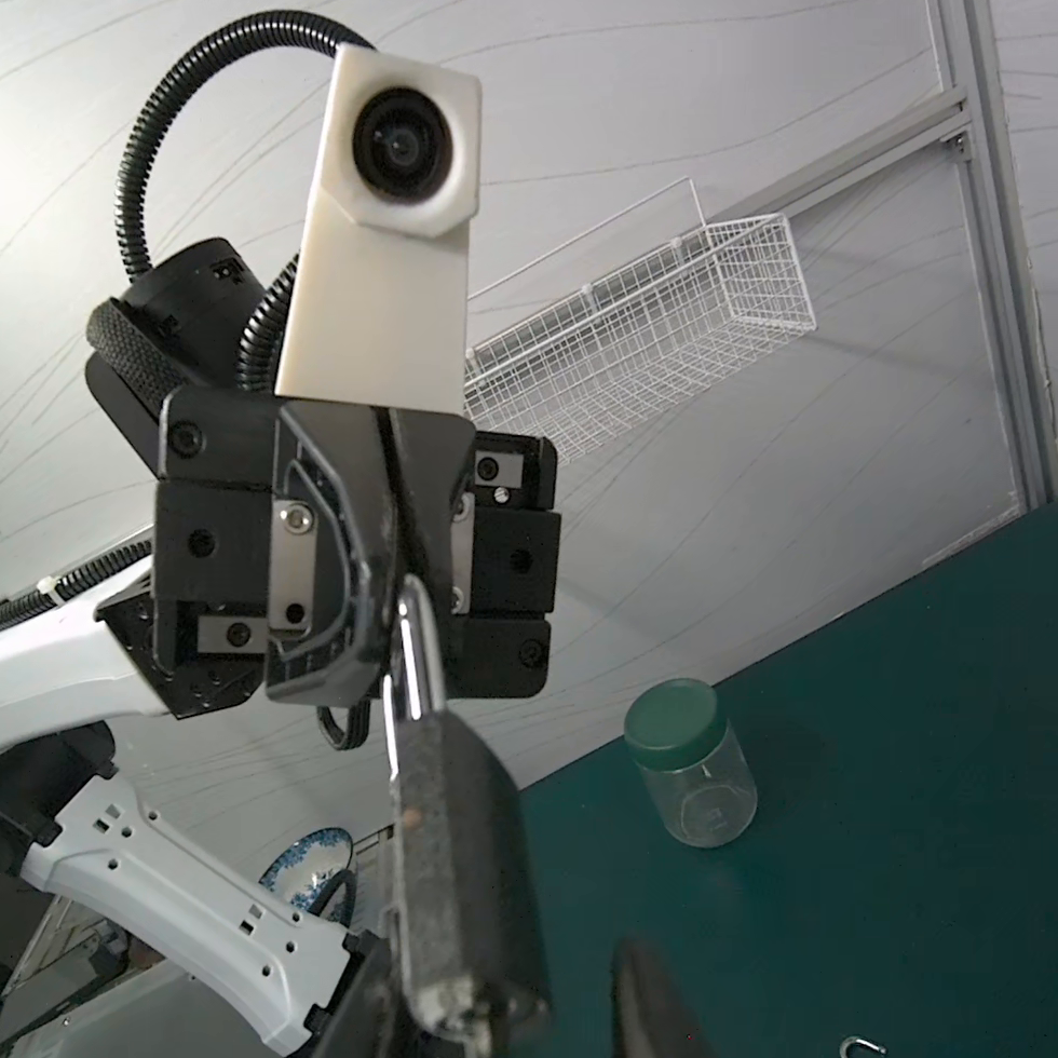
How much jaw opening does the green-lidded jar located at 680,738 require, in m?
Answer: 0.079
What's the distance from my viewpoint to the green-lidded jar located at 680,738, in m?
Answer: 0.567
